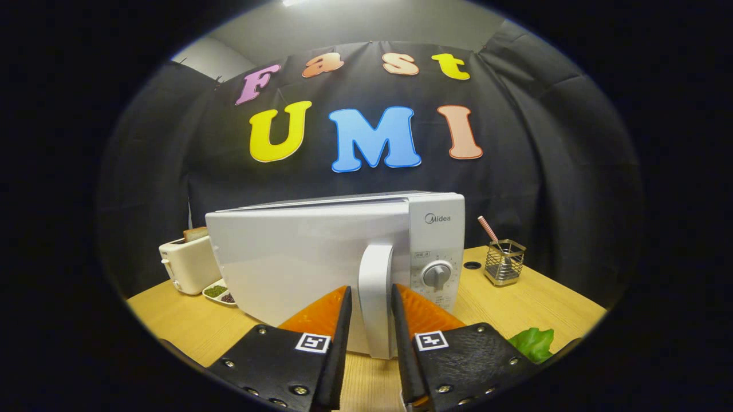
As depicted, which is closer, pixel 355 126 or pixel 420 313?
pixel 420 313

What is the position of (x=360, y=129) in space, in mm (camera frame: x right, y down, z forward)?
(-49, -371, 655)

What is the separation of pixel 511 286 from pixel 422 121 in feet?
2.272

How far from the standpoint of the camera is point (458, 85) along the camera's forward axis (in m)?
0.589

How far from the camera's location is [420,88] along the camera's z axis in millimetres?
618

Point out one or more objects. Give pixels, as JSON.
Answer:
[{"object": "wire holder", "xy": [504, 262]}, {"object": "wooden table", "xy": [172, 324]}, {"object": "small dish", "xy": [220, 293]}, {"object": "toaster", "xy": [186, 266]}, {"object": "microwave", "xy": [320, 257]}, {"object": "door handle", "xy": [375, 297]}]

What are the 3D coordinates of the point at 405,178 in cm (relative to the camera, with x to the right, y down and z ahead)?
(11.4, -14.2, 65.4)

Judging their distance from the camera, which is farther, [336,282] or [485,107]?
[485,107]

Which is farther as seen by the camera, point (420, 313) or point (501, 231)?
point (501, 231)

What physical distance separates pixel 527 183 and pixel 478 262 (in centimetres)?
43.5

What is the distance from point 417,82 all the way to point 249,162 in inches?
33.47

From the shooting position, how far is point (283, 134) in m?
0.669

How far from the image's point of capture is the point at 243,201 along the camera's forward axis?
684 mm

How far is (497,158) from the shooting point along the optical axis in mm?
591

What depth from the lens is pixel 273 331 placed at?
0.064 meters

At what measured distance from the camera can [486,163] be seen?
60.8 centimetres

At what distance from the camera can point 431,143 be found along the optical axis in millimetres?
634

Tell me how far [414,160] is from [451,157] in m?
0.143
